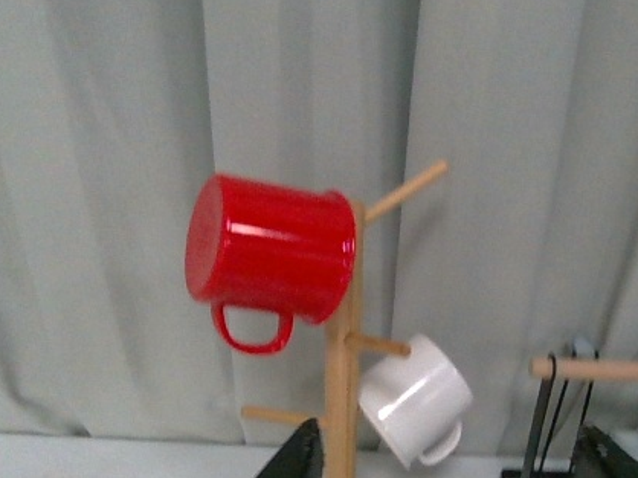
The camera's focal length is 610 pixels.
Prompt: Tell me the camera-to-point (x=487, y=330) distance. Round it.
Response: 45 cm.

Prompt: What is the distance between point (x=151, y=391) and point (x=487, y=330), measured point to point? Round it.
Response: 29 cm.

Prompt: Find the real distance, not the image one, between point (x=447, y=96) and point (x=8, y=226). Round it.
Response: 32 cm.

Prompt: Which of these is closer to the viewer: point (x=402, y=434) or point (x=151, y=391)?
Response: Point (x=402, y=434).

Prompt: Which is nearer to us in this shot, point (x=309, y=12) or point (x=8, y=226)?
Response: Point (x=309, y=12).

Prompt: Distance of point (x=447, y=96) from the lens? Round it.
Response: 36 cm.

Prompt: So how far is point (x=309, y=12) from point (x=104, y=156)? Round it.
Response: 16 cm.

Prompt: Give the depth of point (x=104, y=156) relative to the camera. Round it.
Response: 42 cm.

